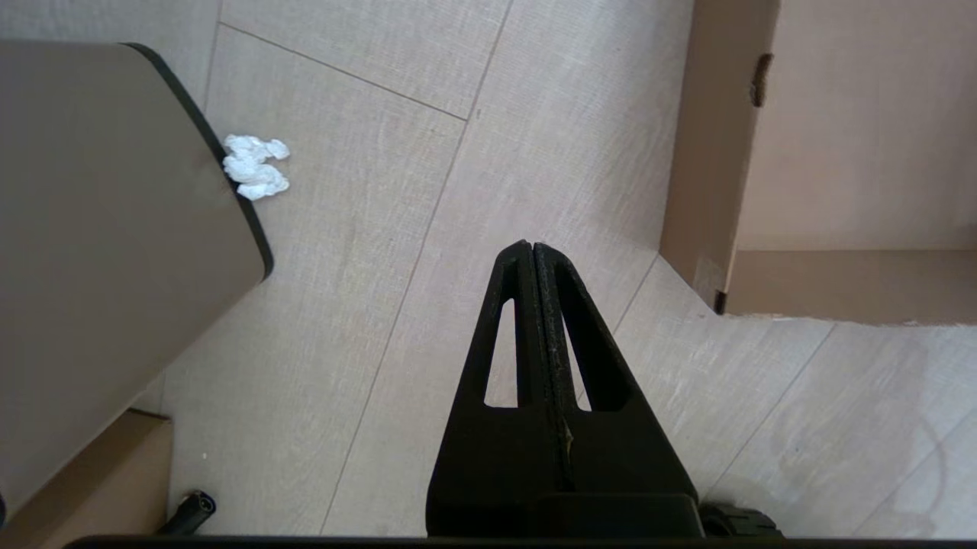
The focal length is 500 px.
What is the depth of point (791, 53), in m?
0.381
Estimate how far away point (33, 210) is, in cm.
25.0
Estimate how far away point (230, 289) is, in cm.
38.4
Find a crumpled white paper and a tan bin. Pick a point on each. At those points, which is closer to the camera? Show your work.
Crumpled white paper: pixel (256, 165), depth ~ 40.6 cm
Tan bin: pixel (114, 229), depth ~ 29.3 cm
Compare the depths: 29.3 < 40.6
Answer: tan bin
